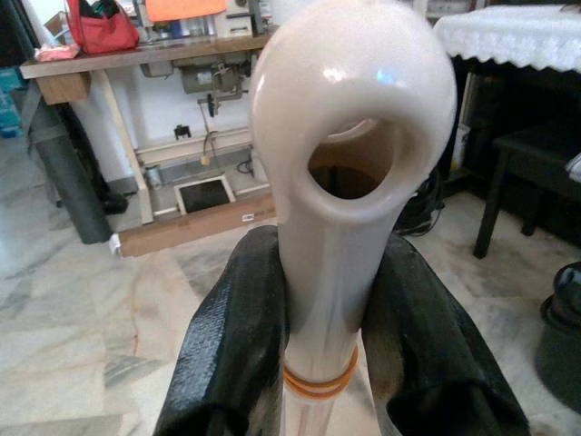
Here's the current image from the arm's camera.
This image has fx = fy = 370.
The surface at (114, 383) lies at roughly 94 centimetres from the camera.
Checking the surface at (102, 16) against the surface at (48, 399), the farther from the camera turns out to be the surface at (102, 16).
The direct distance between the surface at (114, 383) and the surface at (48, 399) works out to 16 centimetres.
